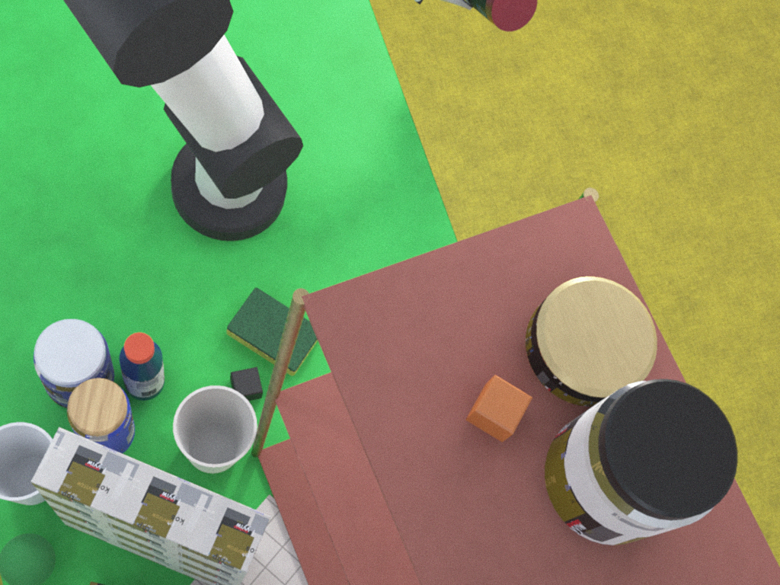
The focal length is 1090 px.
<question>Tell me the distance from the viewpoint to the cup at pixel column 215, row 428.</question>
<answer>Approximately 4.1 ft.</answer>
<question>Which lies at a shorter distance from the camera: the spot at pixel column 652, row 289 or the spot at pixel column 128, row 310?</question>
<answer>The spot at pixel column 128, row 310.</answer>
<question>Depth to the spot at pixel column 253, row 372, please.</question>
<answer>Approximately 4.1 ft.</answer>
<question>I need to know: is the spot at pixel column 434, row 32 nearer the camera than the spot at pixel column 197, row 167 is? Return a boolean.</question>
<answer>False</answer>
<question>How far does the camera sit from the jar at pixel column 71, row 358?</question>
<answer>Approximately 3.7 ft.</answer>
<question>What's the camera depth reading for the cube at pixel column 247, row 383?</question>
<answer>Approximately 4.1 ft.</answer>
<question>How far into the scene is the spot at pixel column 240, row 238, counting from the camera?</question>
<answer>Approximately 4.3 ft.</answer>
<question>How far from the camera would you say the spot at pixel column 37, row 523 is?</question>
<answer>Approximately 3.9 ft.</answer>
